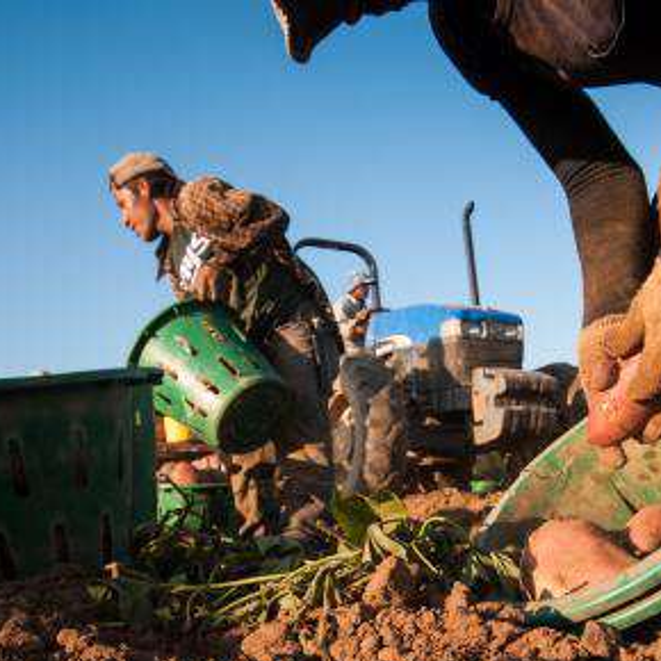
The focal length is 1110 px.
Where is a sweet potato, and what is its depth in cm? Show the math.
Pixel: (616, 409)
Endpoints: (600, 445), (639, 356)
Apparent size = sqrt((639 - 600)^2 + (445 - 356)^2) = 97 px
Real size: about 11.8 cm
Depth = focal length * real size / apparent size = 1110 * 11.8 / 97 = 135.0 cm
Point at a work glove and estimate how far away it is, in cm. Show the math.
Pixel: (611, 395)
Endpoints: (593, 322), (623, 461)
Apparent size = sqrt((623 - 593)^2 + (461 - 322)^2) = 142 px
Real size: about 17.5 cm
Depth = focal length * real size / apparent size = 1110 * 17.5 / 142 = 136.8 cm
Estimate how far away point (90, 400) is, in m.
1.546
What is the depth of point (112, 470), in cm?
158.2
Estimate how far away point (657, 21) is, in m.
1.318
